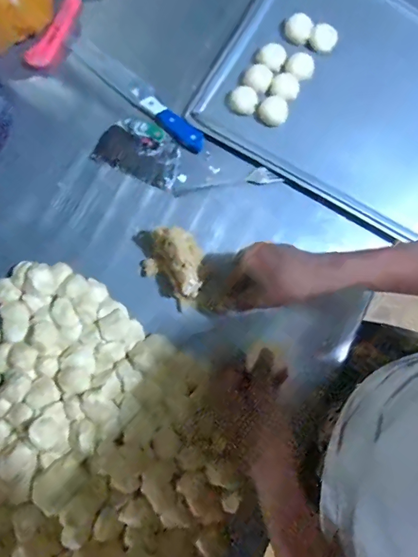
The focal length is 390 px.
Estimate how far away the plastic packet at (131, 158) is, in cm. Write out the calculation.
Edges: (98, 140), (176, 176)
Real span across the line of sight ~ 12.8 cm
Span in pixels = sqrt((176 - 98)**2 + (176 - 140)**2) = 86 px
Depth = focal length * real span / span in pixels = 390 * 12.8 / 86 = 58.0 cm
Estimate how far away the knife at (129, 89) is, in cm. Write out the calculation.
Edges: (74, 42), (203, 148)
Real span across the line of sight ~ 25.0 cm
Span in pixels = sqrt((203 - 74)**2 + (148 - 42)**2) = 167 px
Depth = focal length * real span / span in pixels = 390 * 25.0 / 167 = 58.4 cm
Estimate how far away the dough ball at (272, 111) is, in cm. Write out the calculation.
Edges: (256, 111), (288, 111)
Real span across the line of sight ~ 4.7 cm
Span in pixels = 288 - 256 = 32 px
Depth = focal length * real span / span in pixels = 390 * 4.7 / 32 = 57.3 cm
